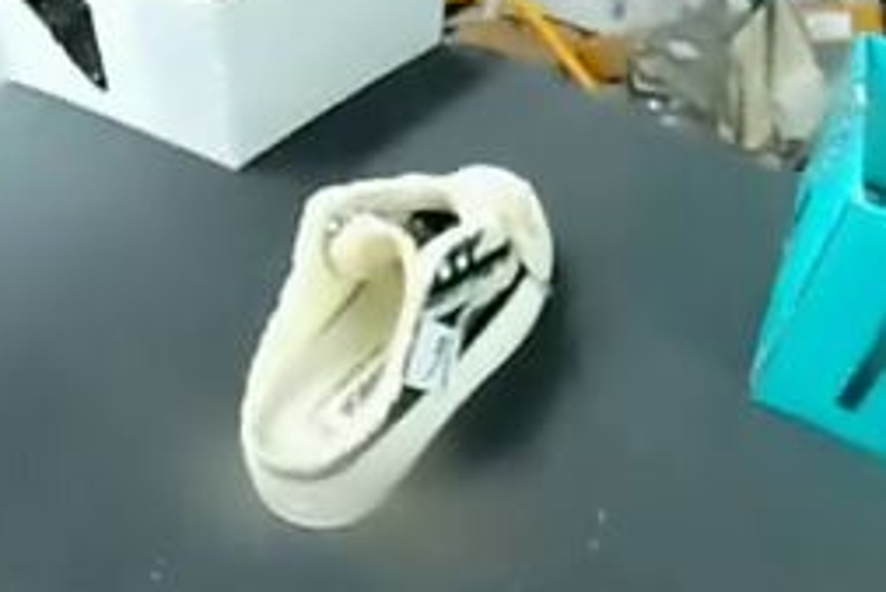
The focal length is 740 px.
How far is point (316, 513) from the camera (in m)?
0.343
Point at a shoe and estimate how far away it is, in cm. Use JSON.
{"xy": [418, 288], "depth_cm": 33.4}
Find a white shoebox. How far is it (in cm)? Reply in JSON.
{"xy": [222, 78], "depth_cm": 46.4}
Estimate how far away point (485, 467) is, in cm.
38.4
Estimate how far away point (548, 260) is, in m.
0.461
